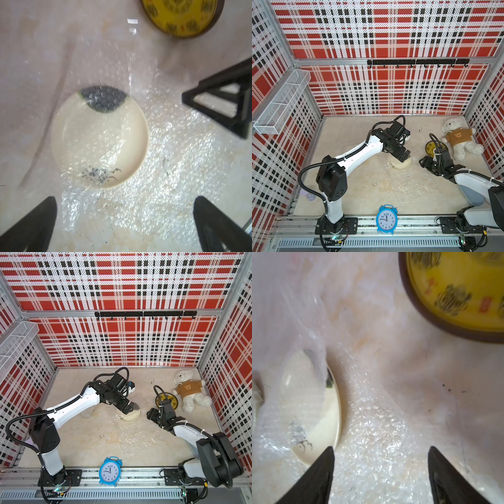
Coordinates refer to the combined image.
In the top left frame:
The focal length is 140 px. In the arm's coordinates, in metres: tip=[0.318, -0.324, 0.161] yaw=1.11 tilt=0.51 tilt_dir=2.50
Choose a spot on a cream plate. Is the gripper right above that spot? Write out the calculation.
Cream plate: pixel (100, 139)
Spot straight below the gripper: (116, 159)
Error right in the image ≈ -0.026 m
Error up in the image ≈ 0.032 m
Image right, in the arm's axes = (cos(yaw), sin(yaw)) = (cos(1.11), sin(1.11)) = (0.445, 0.896)
Image up, in the arm's axes = (-sin(yaw), cos(yaw)) = (-0.896, 0.445)
Move = error right · image right + error up · image up = -0.026 · (0.445, 0.896) + 0.032 · (-0.896, 0.445) = (-0.040, -0.009) m
New position = tip + move = (0.318, -0.324) + (-0.040, -0.009) = (0.278, -0.333) m
Distance to move = √((-0.040)² + (-0.009)²) = 0.041 m
Lined up (within 0.02 m)? 0.041 ≥ 0.02, so no
